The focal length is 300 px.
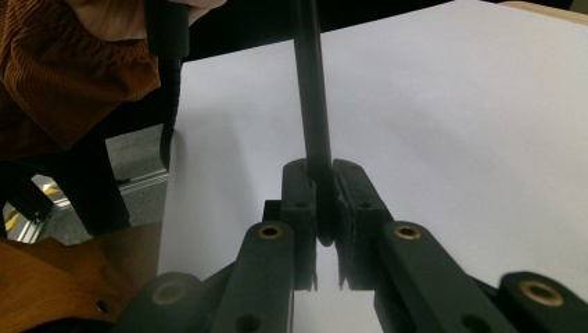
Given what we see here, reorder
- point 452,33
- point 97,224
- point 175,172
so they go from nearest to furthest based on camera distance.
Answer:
point 175,172 → point 452,33 → point 97,224

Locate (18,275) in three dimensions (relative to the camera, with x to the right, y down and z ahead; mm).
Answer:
(-217, 87, 237)

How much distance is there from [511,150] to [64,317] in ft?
1.135

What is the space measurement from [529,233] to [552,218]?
2.0 centimetres

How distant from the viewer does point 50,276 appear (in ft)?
0.768

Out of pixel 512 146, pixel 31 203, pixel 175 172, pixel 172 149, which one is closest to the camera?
pixel 512 146

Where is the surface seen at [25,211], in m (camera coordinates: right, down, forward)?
(-1.062, 0.182, 1.185)

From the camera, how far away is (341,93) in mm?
328

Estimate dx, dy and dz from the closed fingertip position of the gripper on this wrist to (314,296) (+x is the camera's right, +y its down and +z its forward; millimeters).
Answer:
(2, 65, 52)

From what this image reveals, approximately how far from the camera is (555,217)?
0.178m

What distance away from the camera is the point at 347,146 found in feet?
0.847

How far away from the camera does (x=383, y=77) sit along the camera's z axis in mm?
343

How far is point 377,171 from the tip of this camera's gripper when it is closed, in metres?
0.130

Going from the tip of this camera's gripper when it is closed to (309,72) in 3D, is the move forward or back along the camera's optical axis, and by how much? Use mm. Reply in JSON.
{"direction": "back", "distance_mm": 30}

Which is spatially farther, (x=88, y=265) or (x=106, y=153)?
(x=106, y=153)

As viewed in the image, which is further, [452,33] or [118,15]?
[452,33]

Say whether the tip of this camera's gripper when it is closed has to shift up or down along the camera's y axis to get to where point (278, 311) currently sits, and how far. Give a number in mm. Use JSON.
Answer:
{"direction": "down", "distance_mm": 18}

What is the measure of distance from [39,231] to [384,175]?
1.498 metres

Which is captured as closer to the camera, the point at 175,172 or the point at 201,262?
the point at 201,262

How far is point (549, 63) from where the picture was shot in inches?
12.22

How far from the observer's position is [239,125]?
30.9 centimetres

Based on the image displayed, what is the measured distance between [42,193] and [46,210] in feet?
0.242

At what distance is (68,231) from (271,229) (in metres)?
1.463

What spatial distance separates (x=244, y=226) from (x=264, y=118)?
138 millimetres

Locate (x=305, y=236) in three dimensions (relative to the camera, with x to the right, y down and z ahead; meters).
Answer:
(0.003, 0.018, 0.078)

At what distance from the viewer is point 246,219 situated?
213mm

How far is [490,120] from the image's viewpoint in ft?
0.840
